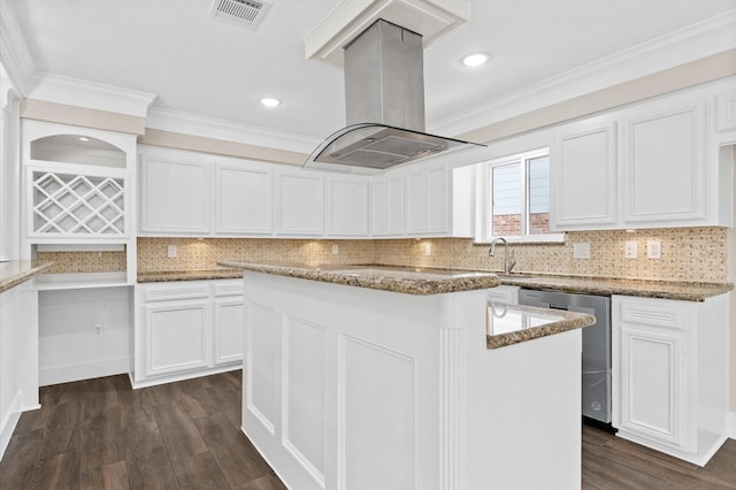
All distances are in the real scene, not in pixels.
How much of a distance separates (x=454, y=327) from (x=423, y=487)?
48cm

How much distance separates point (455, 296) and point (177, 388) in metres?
3.20

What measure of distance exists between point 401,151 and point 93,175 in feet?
8.67

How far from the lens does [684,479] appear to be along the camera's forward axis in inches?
80.2

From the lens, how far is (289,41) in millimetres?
2547

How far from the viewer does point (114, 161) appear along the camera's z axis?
3.78 m

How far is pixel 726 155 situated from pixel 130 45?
382 cm

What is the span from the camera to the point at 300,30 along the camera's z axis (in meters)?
2.41

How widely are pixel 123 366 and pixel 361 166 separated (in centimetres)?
310

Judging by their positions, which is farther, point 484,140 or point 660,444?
point 484,140

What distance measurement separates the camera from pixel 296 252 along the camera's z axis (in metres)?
5.00

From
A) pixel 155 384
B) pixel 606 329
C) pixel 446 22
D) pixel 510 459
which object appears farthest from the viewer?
pixel 155 384

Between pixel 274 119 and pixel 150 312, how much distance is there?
2182 millimetres

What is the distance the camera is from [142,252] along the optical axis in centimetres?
396

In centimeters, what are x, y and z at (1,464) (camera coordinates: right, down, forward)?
(-199, 119, 216)

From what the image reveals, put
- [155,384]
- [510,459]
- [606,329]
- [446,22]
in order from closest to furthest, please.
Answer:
[510,459], [446,22], [606,329], [155,384]

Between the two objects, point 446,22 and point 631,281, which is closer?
point 446,22

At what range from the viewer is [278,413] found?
203cm

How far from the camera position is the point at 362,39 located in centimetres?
219

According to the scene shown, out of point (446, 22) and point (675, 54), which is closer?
point (446, 22)

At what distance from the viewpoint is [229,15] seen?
2252 millimetres

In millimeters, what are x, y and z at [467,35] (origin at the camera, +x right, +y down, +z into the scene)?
(618, -1305, 2469)

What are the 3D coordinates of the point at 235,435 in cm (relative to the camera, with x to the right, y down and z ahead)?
(-84, 120, 251)
